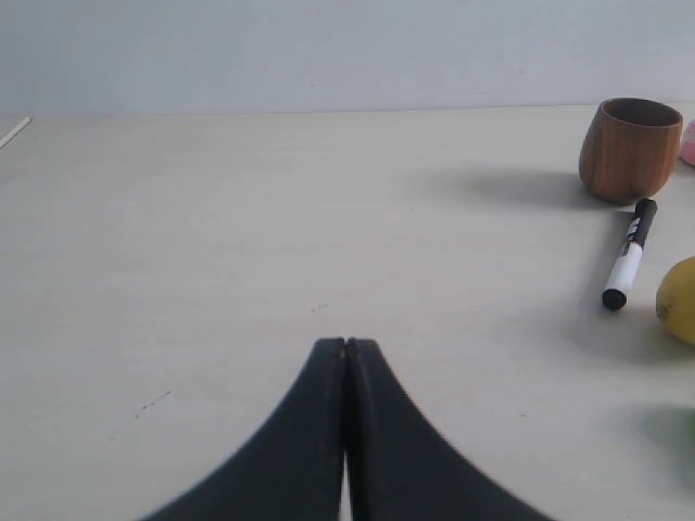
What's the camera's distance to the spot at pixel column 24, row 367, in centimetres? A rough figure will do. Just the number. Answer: 35
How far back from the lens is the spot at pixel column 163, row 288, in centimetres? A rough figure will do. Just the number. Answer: 41
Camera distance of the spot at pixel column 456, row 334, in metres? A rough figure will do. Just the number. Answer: 0.35
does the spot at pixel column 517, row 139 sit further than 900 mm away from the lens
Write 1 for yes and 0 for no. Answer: 0
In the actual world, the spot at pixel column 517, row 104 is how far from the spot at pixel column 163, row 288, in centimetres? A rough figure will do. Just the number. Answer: 49
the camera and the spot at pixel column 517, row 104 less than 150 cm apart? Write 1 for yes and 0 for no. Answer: 1
